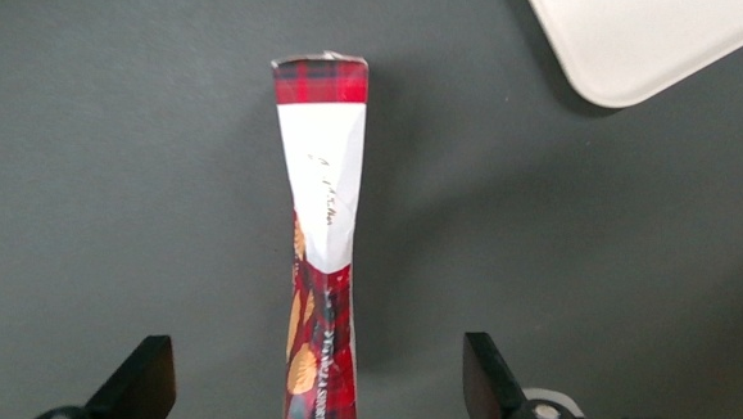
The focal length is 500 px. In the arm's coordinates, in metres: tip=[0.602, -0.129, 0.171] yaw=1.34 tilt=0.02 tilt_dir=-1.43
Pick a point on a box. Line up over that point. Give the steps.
Box: at (324, 275)
Spot straight below the gripper: (325, 277)
Offset right in the image ≈ 0.000 m
Offset up in the image ≈ 0.001 m
Image right, in the arm's axes = (cos(yaw), sin(yaw)) = (cos(1.34), sin(1.34)) = (0.229, 0.973)
Image up, in the arm's axes = (-sin(yaw), cos(yaw)) = (-0.973, 0.229)
Move = offset right × image right + offset up × image up = 0.000 × (0.229, 0.973) + 0.001 × (-0.973, 0.229) = (-0.001, 0.000) m
New position = tip + move = (0.602, -0.129) + (-0.001, 0.000) = (0.601, -0.129) m
Length of the move = √((-0.001)² + 0.000²) = 0.001 m
Lined up already (within 0.02 m)? 0.001 < 0.02, so yes
